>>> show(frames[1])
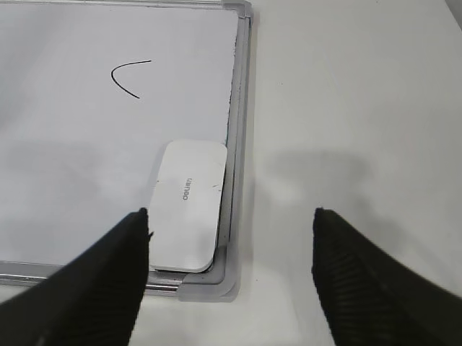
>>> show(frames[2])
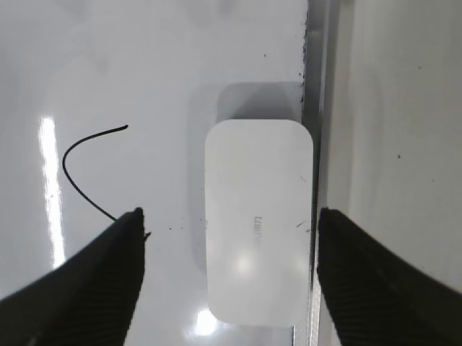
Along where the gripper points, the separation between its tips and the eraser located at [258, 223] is 71 mm.
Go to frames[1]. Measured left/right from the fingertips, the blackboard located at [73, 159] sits 161 mm left.
